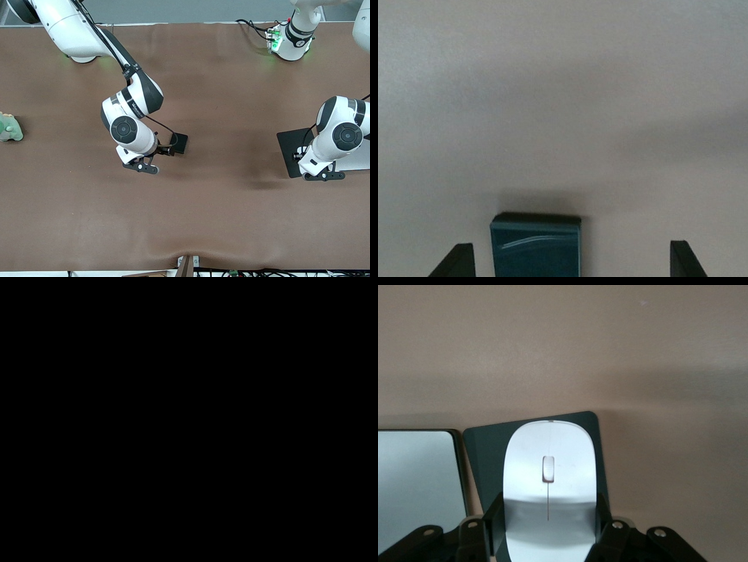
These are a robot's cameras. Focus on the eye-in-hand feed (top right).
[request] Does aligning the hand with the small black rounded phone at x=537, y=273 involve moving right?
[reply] nope
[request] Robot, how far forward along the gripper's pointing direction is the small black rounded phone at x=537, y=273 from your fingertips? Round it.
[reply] That'd be 4 in.
